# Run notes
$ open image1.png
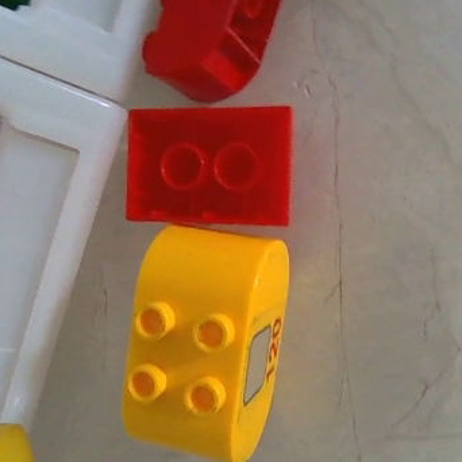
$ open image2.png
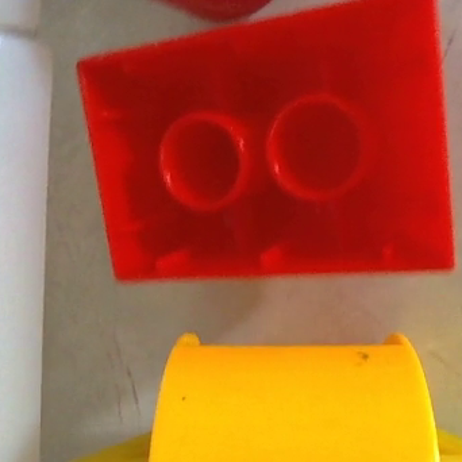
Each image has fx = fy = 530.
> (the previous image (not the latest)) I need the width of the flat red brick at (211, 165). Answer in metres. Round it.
0.03
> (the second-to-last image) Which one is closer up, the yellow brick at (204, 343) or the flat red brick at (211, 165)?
yellow brick
